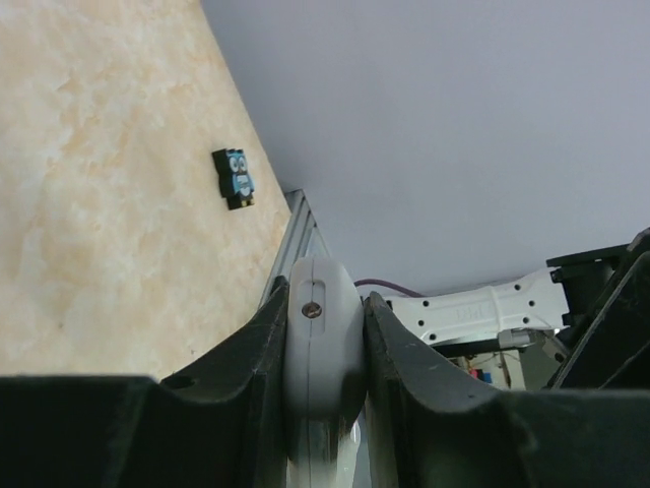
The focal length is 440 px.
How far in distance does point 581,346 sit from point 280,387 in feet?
0.431

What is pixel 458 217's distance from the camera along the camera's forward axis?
0.749 metres

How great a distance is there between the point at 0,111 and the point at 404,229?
2.031 ft

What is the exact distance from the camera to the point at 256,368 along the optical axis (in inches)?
3.25

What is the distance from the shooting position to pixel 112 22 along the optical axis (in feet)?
1.248

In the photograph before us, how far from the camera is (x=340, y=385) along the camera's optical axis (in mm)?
103

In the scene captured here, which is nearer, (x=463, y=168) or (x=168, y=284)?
(x=168, y=284)

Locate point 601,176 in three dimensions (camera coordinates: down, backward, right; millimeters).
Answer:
(-105, -673, 430)

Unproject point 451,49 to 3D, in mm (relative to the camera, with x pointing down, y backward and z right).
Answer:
(-264, -591, 171)

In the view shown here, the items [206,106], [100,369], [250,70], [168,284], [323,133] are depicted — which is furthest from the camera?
[323,133]

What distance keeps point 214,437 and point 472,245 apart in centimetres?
78.4

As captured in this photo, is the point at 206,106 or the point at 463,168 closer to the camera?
the point at 206,106

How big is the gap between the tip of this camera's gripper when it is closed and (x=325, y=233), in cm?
66.3

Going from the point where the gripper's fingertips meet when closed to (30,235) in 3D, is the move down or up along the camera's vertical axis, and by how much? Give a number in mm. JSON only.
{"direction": "up", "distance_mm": 25}

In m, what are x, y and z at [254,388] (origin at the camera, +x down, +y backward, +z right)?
(0.024, -0.072, -0.012)

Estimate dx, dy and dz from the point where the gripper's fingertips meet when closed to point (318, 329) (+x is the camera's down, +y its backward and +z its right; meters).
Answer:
(0.002, 0.041, -0.002)

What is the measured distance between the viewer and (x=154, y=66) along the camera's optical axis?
43.0 centimetres

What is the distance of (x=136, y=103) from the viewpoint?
0.391 meters

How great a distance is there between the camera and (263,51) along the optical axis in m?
0.624

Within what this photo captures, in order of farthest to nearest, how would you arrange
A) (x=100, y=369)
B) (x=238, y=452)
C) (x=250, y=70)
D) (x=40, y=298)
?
(x=250, y=70)
(x=100, y=369)
(x=40, y=298)
(x=238, y=452)

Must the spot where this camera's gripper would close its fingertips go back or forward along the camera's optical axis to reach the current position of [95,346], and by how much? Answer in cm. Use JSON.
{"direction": "forward", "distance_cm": 15.0}

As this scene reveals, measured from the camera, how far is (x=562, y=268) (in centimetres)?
46.8

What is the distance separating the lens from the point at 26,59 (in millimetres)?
291

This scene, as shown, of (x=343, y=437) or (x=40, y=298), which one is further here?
(x=40, y=298)

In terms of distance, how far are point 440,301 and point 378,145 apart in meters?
0.309

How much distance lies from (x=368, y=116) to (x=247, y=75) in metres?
0.189

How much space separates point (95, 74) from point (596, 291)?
1.697 feet
